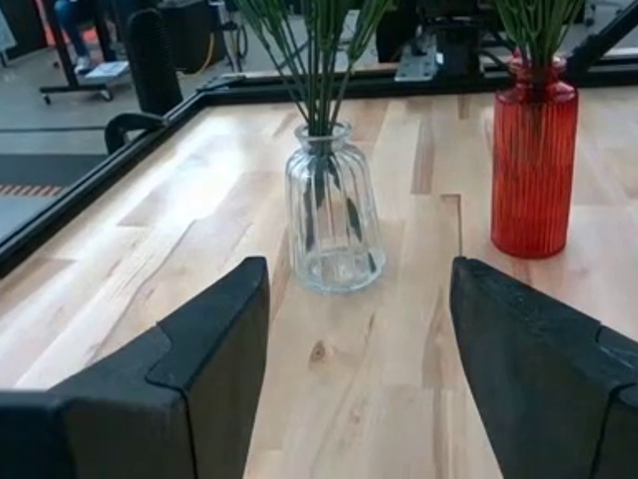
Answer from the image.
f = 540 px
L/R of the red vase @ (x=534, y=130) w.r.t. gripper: right
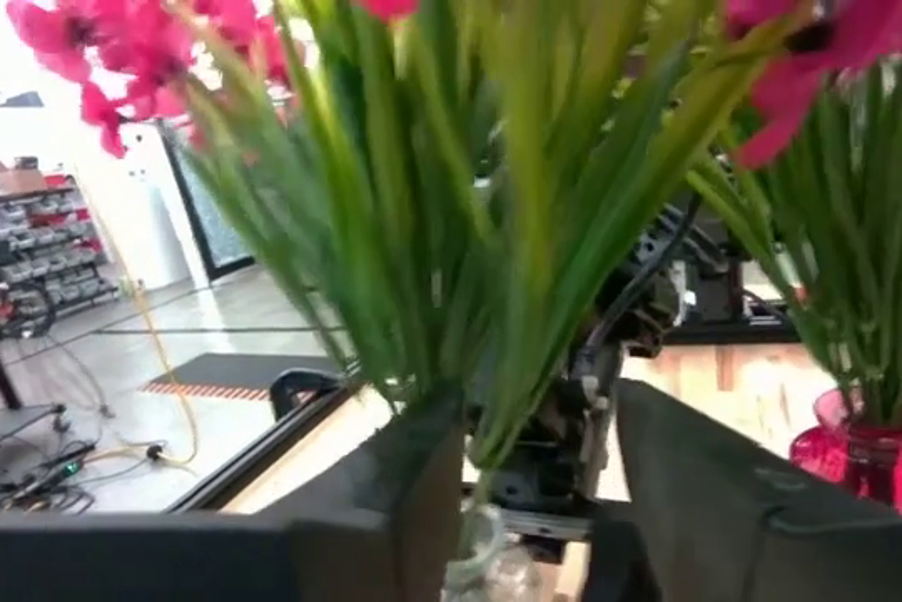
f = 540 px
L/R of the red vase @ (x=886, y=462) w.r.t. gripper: right
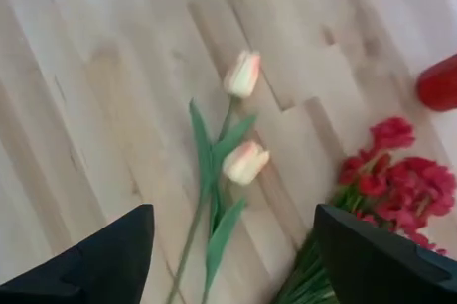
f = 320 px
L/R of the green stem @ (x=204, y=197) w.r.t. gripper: left
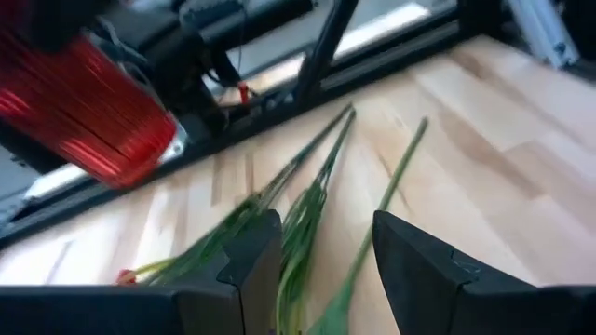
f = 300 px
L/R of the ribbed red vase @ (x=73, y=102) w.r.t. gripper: left
